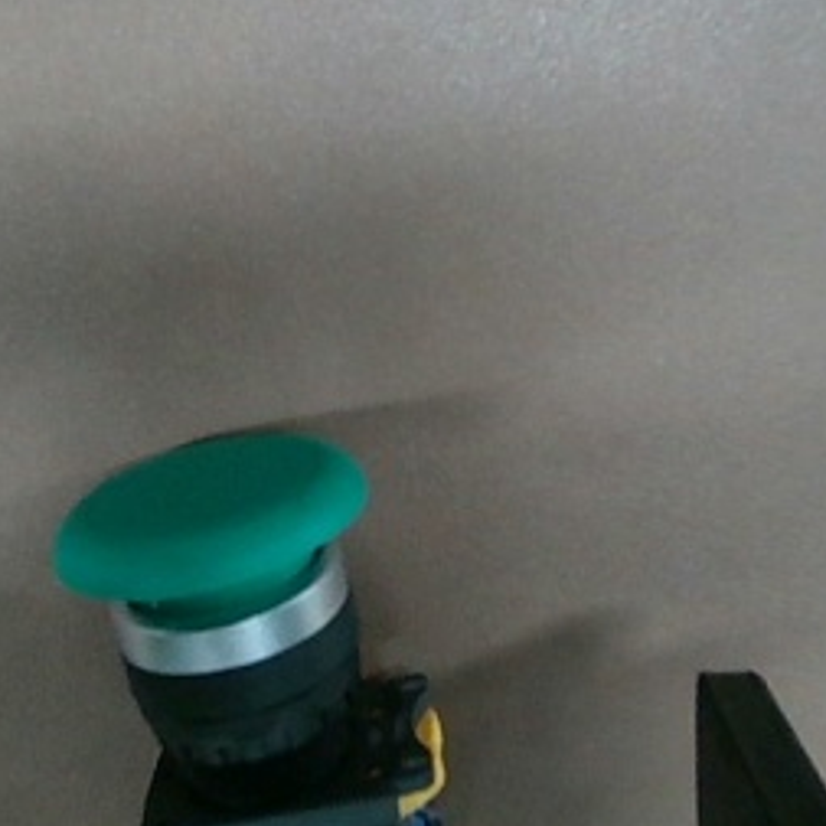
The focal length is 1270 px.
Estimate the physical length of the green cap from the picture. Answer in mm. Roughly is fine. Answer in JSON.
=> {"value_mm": 39}
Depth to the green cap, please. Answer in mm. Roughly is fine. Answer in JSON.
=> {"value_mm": 157}
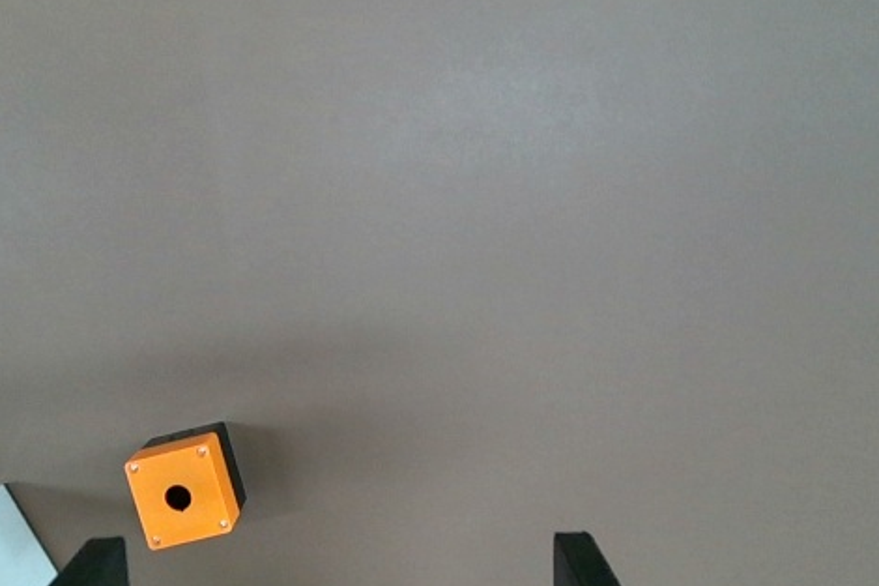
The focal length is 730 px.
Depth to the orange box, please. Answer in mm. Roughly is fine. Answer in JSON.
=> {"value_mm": 588}
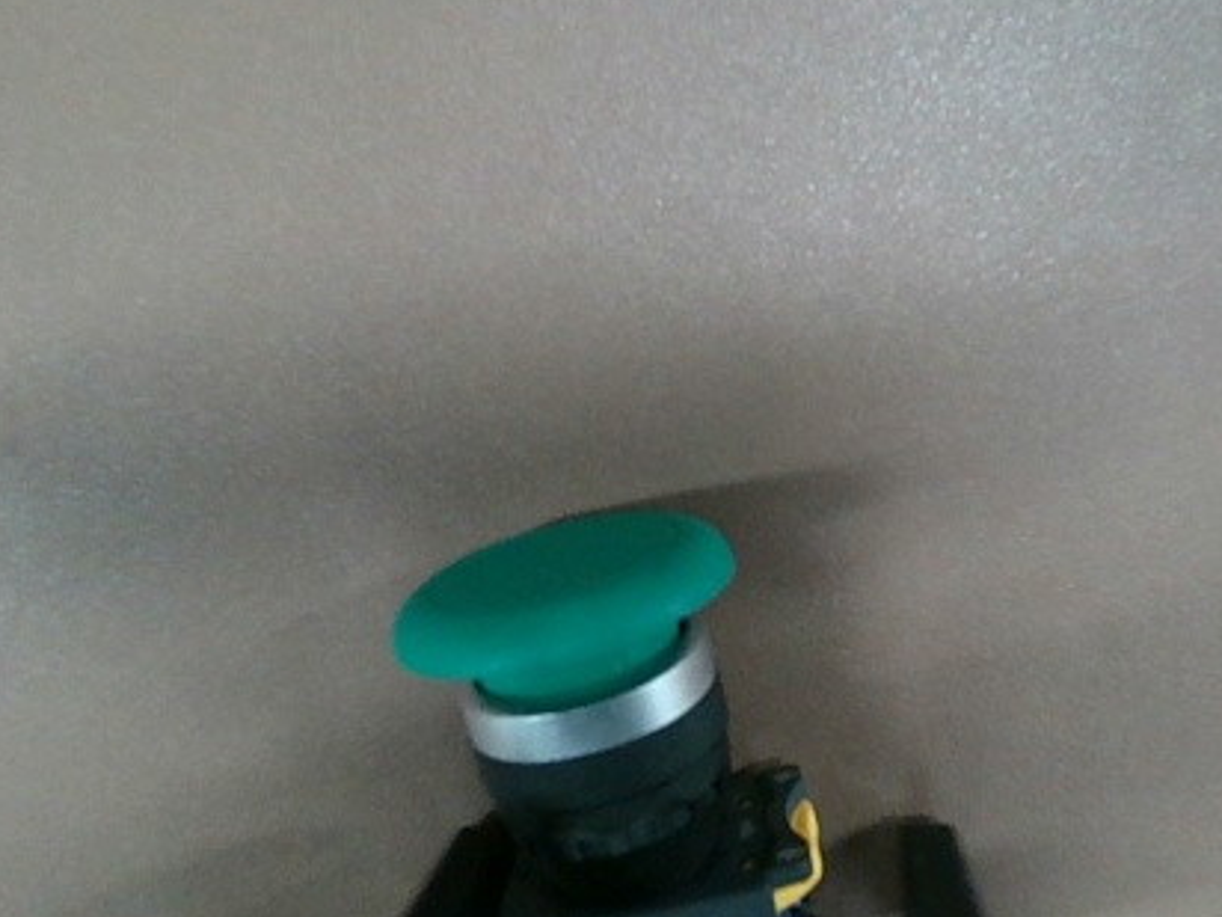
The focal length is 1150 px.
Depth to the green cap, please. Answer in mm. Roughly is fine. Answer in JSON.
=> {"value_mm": 130}
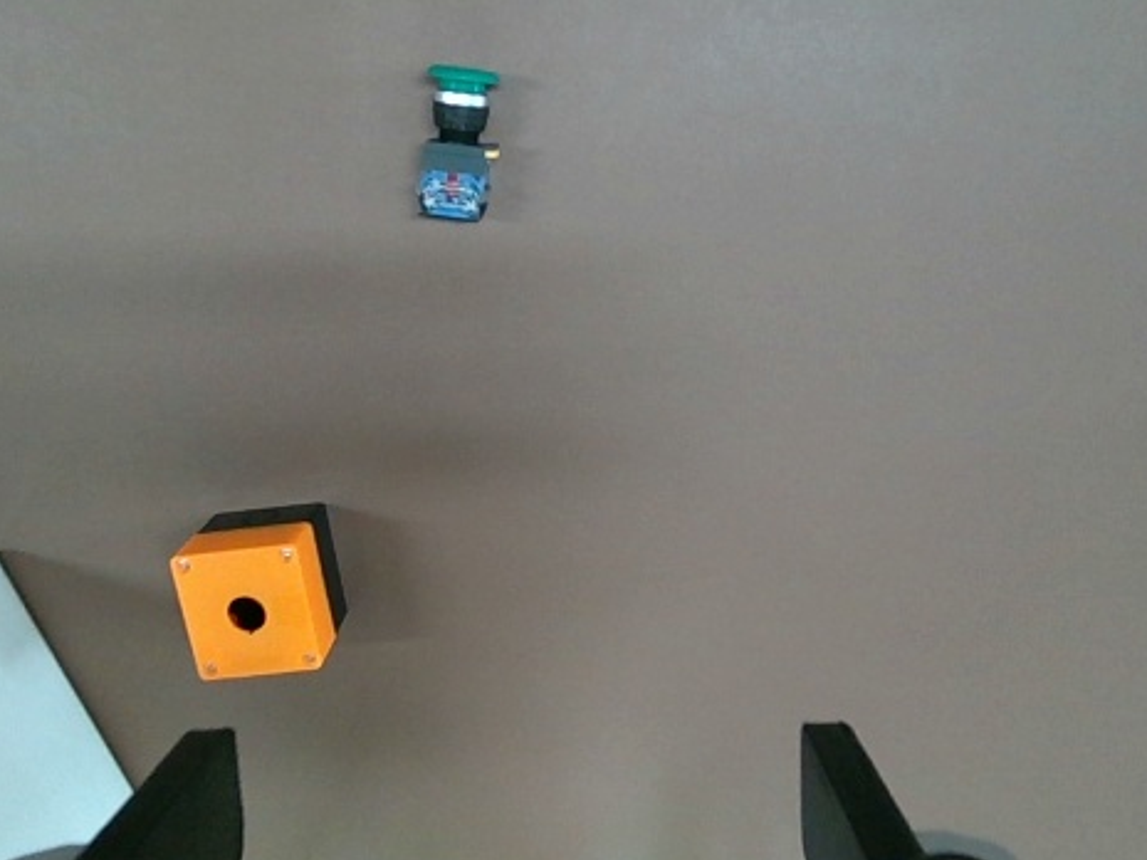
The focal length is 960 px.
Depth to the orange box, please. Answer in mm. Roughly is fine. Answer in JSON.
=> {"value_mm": 526}
